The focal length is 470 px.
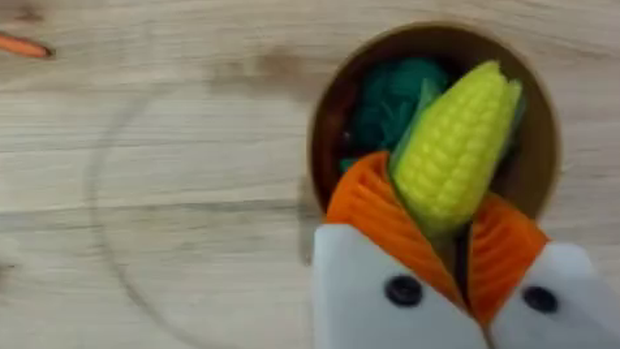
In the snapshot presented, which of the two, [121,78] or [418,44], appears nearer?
[418,44]

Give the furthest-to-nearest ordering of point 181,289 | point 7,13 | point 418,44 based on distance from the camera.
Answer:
1. point 7,13
2. point 181,289
3. point 418,44

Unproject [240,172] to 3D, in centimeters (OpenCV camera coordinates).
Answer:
(-5.4, -0.1, 36.9)

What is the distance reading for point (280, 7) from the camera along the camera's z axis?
38.6 cm

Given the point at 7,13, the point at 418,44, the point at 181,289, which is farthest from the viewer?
the point at 7,13

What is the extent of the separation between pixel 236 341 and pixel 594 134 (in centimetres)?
31.4

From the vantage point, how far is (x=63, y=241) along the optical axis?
1.197 ft

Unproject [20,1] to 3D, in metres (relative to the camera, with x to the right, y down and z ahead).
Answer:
(-0.238, -0.141, 0.390)

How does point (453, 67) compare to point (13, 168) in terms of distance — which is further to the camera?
point (13, 168)

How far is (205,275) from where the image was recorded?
358 mm

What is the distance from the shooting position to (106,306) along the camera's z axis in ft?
1.171

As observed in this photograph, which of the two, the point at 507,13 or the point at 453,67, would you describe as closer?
the point at 453,67

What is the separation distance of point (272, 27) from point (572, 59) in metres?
0.235

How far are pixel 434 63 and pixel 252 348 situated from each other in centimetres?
24.2

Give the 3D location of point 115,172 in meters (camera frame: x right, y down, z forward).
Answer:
(-0.153, -0.001, 0.371)

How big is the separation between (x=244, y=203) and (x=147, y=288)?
0.098 metres

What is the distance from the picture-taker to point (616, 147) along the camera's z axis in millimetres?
365

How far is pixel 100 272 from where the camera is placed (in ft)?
1.184

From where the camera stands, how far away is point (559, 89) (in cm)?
37.2

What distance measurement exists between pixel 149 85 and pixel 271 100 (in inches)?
3.90

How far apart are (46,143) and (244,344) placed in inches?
8.77

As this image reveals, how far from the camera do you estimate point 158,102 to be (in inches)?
14.86

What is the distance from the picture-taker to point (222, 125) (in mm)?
374
